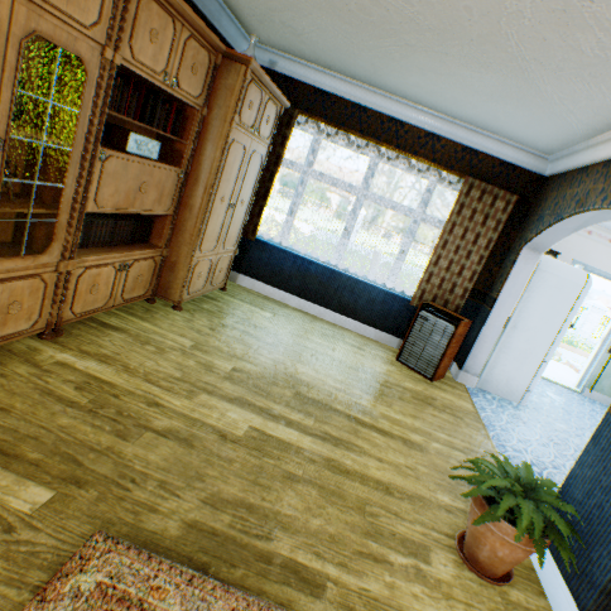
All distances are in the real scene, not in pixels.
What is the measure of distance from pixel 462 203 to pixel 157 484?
491 cm

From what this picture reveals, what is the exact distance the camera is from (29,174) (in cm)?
288

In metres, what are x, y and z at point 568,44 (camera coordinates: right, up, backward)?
(1.79, 1.77, -2.64)

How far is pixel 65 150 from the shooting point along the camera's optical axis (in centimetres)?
279

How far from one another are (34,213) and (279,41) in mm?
3686

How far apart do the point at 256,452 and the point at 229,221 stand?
3.07 meters

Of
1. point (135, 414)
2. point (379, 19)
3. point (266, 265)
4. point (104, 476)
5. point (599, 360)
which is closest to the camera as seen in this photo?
point (104, 476)

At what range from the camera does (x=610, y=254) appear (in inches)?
274

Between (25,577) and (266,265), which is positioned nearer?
(25,577)

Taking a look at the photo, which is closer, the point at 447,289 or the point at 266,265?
the point at 447,289

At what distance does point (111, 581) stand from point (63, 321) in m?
2.20

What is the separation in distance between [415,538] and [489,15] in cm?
347

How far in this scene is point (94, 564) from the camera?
1.64m

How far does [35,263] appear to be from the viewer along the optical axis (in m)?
2.78

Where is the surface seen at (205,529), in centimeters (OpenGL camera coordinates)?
(-49, -110, -201)

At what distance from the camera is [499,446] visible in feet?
13.2

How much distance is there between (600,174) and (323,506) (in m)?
3.93

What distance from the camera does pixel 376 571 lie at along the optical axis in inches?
82.0

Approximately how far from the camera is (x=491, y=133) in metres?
5.09

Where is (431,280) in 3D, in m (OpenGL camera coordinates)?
(1.81, 0.35, -5.68)

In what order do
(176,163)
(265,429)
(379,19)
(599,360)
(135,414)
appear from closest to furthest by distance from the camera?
1. (135,414)
2. (265,429)
3. (379,19)
4. (176,163)
5. (599,360)

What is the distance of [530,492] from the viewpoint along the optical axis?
2255 millimetres

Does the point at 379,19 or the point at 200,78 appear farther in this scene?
the point at 200,78
